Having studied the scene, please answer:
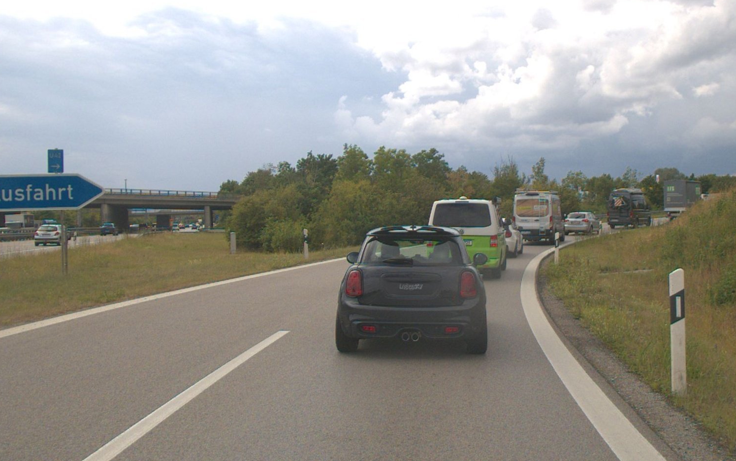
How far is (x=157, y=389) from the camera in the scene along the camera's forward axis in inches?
286

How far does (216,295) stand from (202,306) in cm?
193

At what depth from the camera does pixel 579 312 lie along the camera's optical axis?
41.9 ft

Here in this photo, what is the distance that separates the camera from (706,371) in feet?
24.9

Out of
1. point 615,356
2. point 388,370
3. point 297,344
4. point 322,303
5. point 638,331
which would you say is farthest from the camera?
point 322,303

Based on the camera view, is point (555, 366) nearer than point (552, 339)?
Yes

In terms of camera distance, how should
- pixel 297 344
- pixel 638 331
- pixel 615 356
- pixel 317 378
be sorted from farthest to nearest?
pixel 638 331 → pixel 297 344 → pixel 615 356 → pixel 317 378

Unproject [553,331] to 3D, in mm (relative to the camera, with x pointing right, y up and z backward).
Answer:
(2540, -1320, -10844)

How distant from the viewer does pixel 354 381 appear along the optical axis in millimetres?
7788

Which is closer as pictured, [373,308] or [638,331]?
[373,308]

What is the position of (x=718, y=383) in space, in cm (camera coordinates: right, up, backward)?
(320, -133, -715)

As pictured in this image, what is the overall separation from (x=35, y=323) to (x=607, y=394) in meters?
8.35

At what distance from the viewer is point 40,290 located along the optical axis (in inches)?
730

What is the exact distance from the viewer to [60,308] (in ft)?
43.7

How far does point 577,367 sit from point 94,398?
4.76m

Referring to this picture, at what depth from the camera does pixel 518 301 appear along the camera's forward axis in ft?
48.4

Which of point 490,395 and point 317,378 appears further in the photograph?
point 317,378

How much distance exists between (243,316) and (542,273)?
11690 millimetres

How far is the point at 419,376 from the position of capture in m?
7.83

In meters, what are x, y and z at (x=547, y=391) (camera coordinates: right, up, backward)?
(1.62, -1.38, -7.15)

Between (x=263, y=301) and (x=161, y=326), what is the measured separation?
3.40 m

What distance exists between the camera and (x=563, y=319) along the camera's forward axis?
494 inches

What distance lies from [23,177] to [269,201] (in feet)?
111
